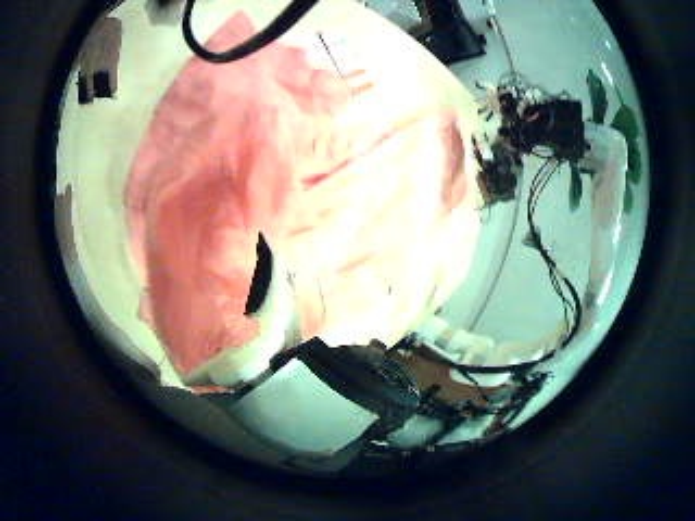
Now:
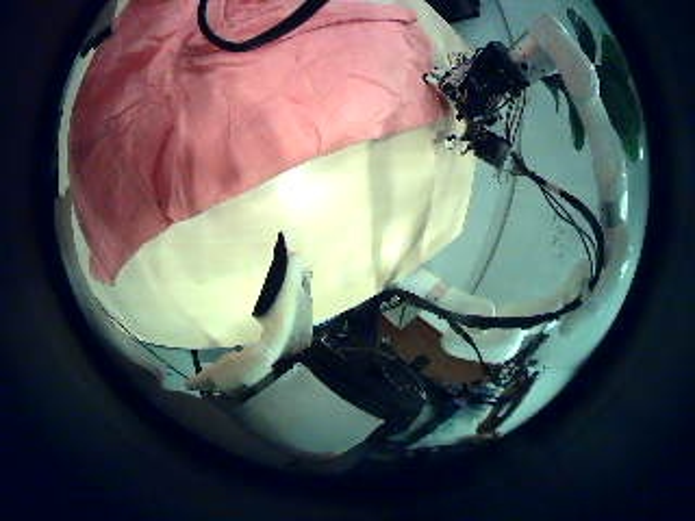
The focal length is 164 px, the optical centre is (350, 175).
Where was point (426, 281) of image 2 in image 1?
[437, 326]
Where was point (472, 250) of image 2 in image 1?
[475, 284]
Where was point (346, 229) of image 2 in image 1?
[383, 311]
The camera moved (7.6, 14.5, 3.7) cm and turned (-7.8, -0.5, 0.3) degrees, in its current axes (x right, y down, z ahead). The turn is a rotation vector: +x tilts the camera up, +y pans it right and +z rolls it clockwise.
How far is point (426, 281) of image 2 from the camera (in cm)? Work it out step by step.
Same point in image 1: (437, 326)
Lens distortion: too large to triangulate
Depth ≈ 40.5 cm
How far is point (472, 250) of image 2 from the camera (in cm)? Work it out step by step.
Same point in image 1: (475, 284)
Lens distortion: too large to triangulate
Depth ≈ 95.6 cm
